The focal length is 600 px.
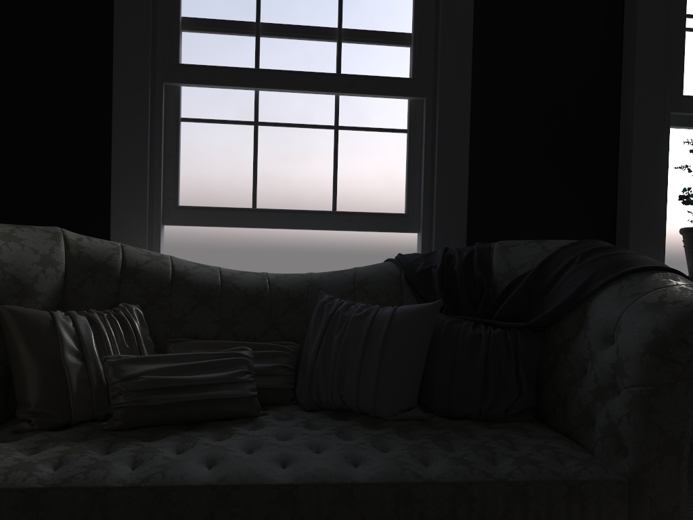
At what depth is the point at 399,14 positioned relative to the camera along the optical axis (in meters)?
3.20

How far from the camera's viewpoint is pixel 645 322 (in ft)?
5.97

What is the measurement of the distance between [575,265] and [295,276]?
3.90 ft

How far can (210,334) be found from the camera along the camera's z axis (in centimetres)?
249

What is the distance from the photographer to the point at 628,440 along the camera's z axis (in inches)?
70.0

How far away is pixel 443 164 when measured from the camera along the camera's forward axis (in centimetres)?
320

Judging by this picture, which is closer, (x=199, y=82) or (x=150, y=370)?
(x=150, y=370)

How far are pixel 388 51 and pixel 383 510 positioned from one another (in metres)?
2.40

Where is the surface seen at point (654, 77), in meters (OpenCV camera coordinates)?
(1.70, -1.08, 3.33)

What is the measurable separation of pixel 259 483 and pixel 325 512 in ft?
0.64

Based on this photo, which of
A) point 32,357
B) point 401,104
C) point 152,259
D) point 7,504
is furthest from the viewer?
point 401,104

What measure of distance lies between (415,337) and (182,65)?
1.88 m

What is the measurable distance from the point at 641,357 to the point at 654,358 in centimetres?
4

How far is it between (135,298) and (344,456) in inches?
46.4

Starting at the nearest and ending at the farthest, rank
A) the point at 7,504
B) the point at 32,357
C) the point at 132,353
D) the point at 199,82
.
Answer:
the point at 7,504 → the point at 32,357 → the point at 132,353 → the point at 199,82

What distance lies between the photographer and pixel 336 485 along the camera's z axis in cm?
165

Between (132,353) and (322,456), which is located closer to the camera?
(322,456)

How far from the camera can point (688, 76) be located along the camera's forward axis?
341 cm

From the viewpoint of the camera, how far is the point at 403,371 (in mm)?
2208

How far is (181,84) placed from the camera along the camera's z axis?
3063mm

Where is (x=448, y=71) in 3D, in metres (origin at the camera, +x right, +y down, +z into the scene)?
(0.54, -1.06, 3.19)

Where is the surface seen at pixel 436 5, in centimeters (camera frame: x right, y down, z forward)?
(48, -143, 322)
